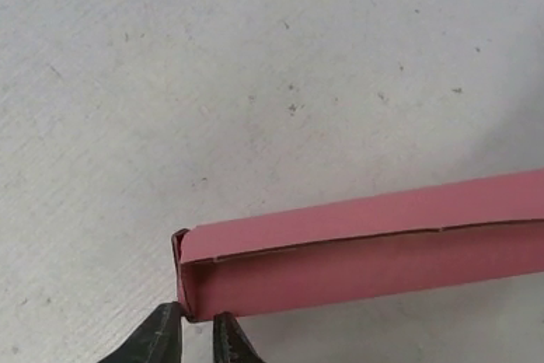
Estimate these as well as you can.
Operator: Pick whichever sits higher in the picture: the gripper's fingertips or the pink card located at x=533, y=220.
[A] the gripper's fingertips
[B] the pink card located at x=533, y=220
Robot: B
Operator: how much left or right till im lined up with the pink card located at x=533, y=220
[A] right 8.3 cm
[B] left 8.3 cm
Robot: A
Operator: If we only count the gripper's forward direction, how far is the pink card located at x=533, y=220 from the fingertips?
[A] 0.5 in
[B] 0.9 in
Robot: A
